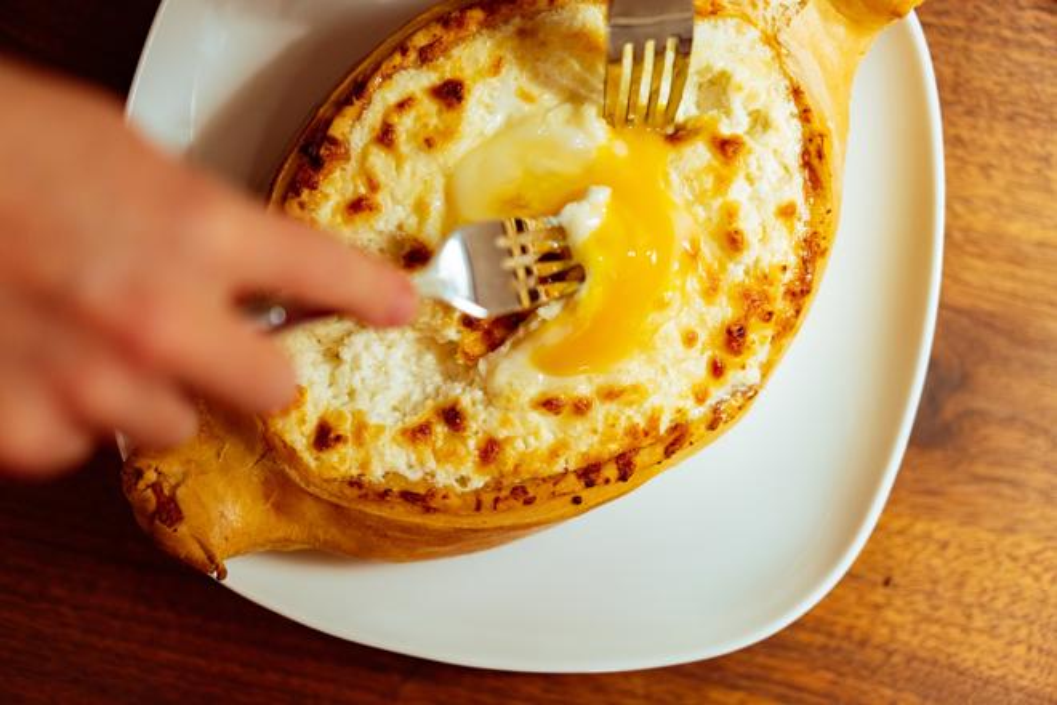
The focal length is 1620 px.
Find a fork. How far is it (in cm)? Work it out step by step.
Position in the image: (479, 273)
Opposite edges: (249, 314), (572, 257)
Span in pixels = √((572 - 249)² + (314 - 257)²) = 328 px
Real span ≈ 9.1 cm
Distance from the camera = focal length · real span / span in pixels = 1620 · 9.1 / 328 = 44.9 cm
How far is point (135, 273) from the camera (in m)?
0.317
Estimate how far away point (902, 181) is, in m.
0.529
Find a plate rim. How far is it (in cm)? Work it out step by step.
Position in the image: (892, 455)
Opposite edges: (271, 609), (937, 314)
Span in pixels = √((937 - 271)² + (609 - 314)²) = 728 px
Real span ≈ 23.5 cm
Distance from the camera = focal length · real span / span in pixels = 1620 · 23.5 / 728 = 52.3 cm
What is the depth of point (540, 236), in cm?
45.2
